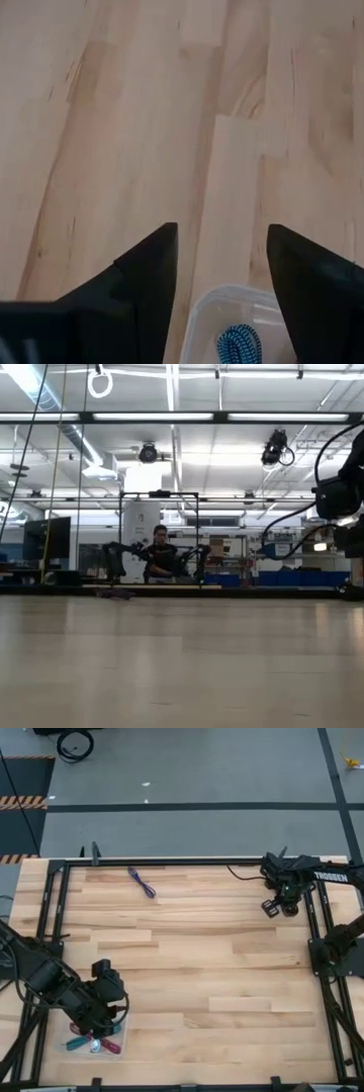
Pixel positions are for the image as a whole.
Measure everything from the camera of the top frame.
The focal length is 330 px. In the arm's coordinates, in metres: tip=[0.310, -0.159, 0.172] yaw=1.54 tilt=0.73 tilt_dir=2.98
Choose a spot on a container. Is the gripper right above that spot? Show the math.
Container: at (200, 313)
Where the gripper would land: (185, 284)
Gap right in the picture ≈ 0.014 m
Gap up in the picture ≈ -0.023 m
Picture right, in the arm's axes = (cos(yaw), sin(yaw)) = (cos(1.54), sin(1.54)) = (0.031, 1.000)
Picture up, in the arm's axes = (-sin(yaw), cos(yaw)) = (-1.000, 0.031)
Move = gap right × picture right + gap up × picture up = 0.014 × (0.031, 1.000) + (-0.023) × (-1.000, 0.031) = (0.023, 0.013) m
Target = tip + move = (0.310, -0.159) + (0.023, 0.013) = (0.333, -0.146) m
Length of the move = √(0.023² + 0.013²) = 0.026 m
Lined up (within 0.02 m)? 0.026 ≥ 0.02, so no
